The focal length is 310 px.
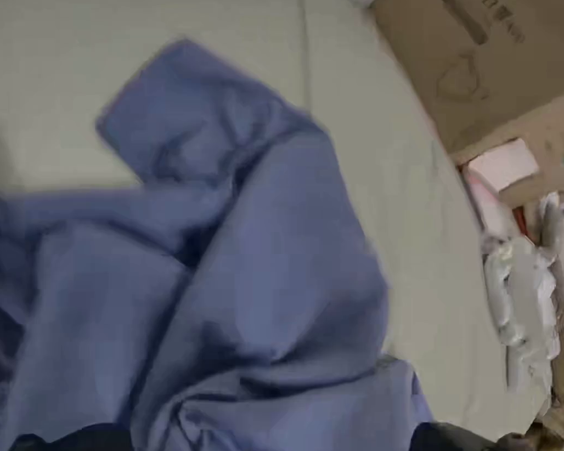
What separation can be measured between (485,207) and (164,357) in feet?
2.304

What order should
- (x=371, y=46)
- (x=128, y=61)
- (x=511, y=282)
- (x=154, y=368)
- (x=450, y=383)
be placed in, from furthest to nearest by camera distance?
(x=371, y=46), (x=511, y=282), (x=450, y=383), (x=128, y=61), (x=154, y=368)

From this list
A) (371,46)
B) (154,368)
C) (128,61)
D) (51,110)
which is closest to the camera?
(154,368)

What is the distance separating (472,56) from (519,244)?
1.391 ft

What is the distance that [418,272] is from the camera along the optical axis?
34.9cm

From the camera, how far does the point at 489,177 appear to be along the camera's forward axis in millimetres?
668

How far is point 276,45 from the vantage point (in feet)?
1.243

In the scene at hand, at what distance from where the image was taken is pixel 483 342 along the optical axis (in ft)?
1.333

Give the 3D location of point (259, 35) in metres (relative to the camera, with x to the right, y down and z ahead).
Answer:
(-0.027, -0.252, 0.369)

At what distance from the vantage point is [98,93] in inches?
8.20

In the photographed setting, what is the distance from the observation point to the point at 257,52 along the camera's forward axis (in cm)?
34.6

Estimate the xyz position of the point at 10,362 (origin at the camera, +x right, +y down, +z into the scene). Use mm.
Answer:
(-129, 57, 100)

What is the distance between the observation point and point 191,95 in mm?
245

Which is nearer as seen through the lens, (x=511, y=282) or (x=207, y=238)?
(x=207, y=238)

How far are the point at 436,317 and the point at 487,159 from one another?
46.2 centimetres

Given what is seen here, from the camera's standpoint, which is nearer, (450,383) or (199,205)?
(199,205)

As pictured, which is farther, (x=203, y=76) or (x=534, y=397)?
(x=534, y=397)

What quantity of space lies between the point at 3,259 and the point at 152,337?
0.332ft

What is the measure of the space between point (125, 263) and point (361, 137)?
0.334 metres

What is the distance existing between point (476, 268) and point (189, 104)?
505 millimetres

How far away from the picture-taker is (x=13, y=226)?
0.453 ft

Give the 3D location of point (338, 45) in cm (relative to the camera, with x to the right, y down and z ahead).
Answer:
(10.0, -32.9, 50.8)

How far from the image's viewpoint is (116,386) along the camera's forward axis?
11.9 cm
